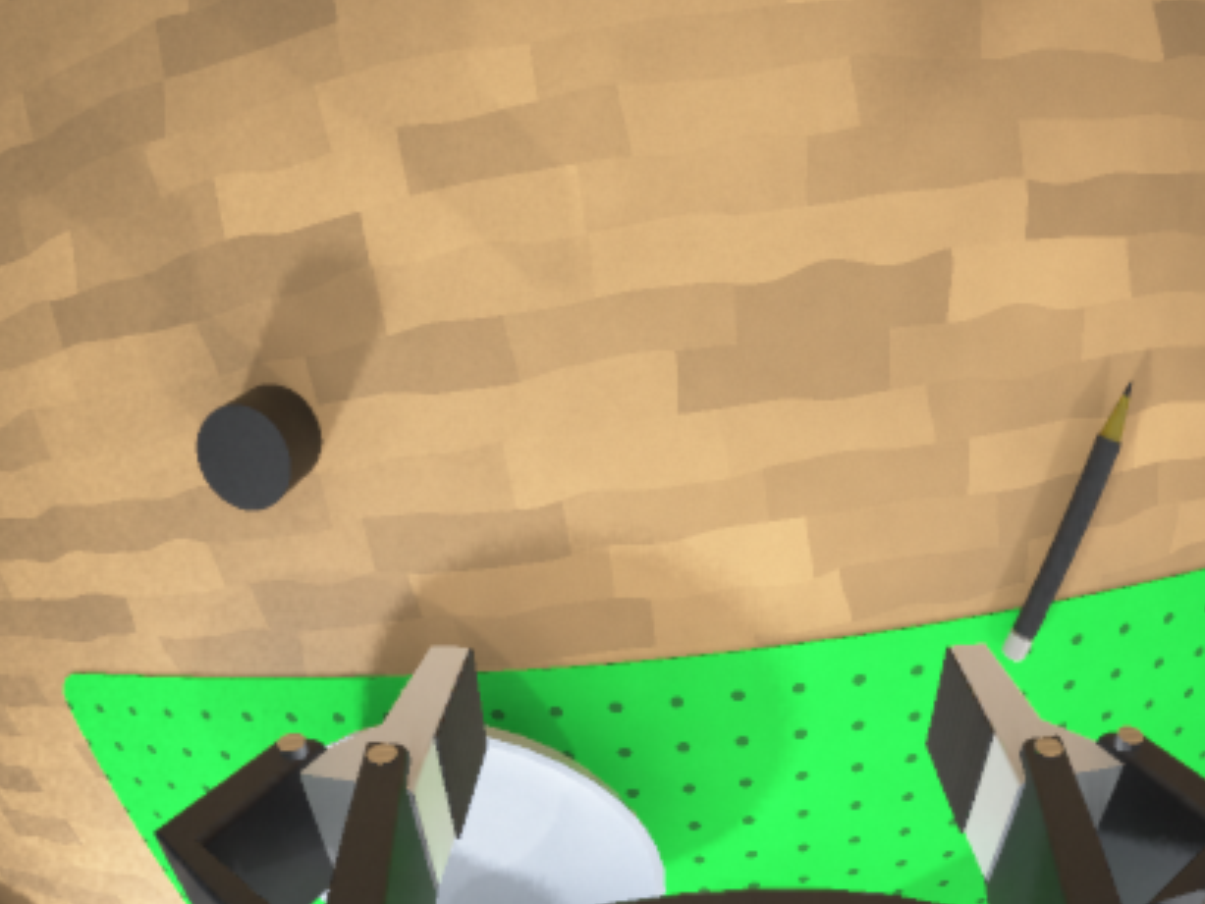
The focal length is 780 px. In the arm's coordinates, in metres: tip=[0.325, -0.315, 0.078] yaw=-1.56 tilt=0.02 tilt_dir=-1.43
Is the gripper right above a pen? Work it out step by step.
Pen: pixel (1068, 531)
Going straight down, the gripper lands at: (696, 545)
Error right in the image ≈ 0.103 m
Error up in the image ≈ 0.005 m
Image right, in the arm's axes = (cos(yaw), sin(yaw)) = (cos(-1.56), sin(-1.56)) = (0.011, -1.000)
Image up, in the arm's axes = (-sin(yaw), cos(yaw)) = (1.000, 0.011)
Move = error right * image right + error up * image up = 0.103 * (0.011, -1.000) + 0.005 * (1.000, 0.011) = (0.006, -0.103) m
Goal = tip + move = (0.325, -0.315) + (0.006, -0.103) = (0.331, -0.418) m
Length of the move = sqrt(0.006^2 + (-0.103)^2) = 0.103 m
Lined up (within 0.02 m)? 0.103 >= 0.02, so no
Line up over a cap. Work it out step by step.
Cap: pixel (257, 446)
Going straight down, the gripper lands at: (696, 545)
Error right in the image ≈ -0.108 m
Error up in the image ≈ 0.034 m
Image right, in the arm's axes = (cos(yaw), sin(yaw)) = (cos(-1.56), sin(-1.56)) = (0.011, -1.000)
Image up, in the arm's axes = (-sin(yaw), cos(yaw)) = (1.000, 0.011)
Move = error right * image right + error up * image up = -0.108 * (0.011, -1.000) + 0.034 * (1.000, 0.011) = (0.033, 0.108) m
Goal = tip + move = (0.325, -0.315) + (0.033, 0.108) = (0.358, -0.207) m
Length of the move = sqrt(0.033^2 + 0.108^2) = 0.113 m
Lined up before the move (within 0.02 m)? 0.113 >= 0.02, so no
